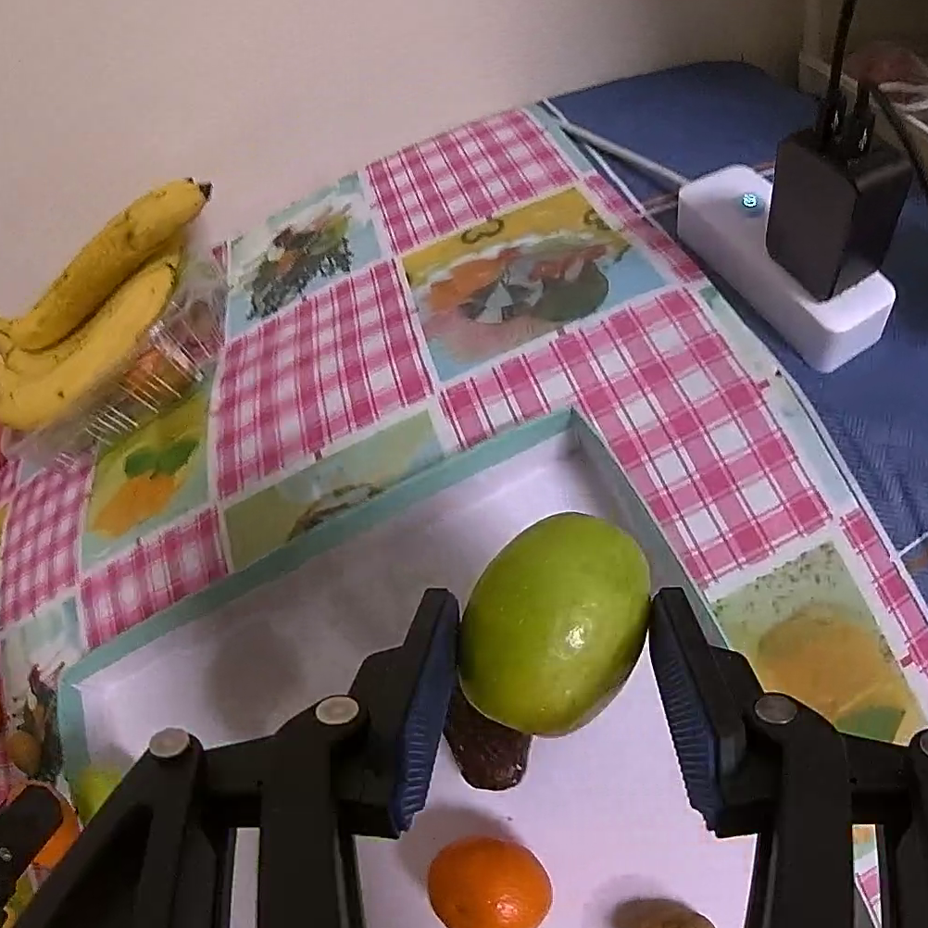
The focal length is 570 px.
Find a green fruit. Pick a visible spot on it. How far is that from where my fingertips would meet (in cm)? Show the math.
Where the fingertips would meet: at (553, 614), depth: about 12.9 cm
Green fruit: at (553, 625), depth: about 10.7 cm
Ahead = object depth - fingertip depth = 10.7 - 12.9 = -2.2 cm
Right of the fingertips: about 0.0 cm
Down from the fingertips: about -0.4 cm
Distance = sqrt(ahead^2 + right^2 + down^2) = sqrt((-2.2)^2 + 0.0^2 + (-0.4)^2) = 2.2 cm
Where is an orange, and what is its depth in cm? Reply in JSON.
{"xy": [486, 884], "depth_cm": 12.9}
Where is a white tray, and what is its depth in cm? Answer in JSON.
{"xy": [285, 633], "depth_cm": 20.9}
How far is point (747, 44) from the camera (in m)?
0.372
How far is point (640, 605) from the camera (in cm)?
11.4
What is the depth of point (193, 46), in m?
0.245
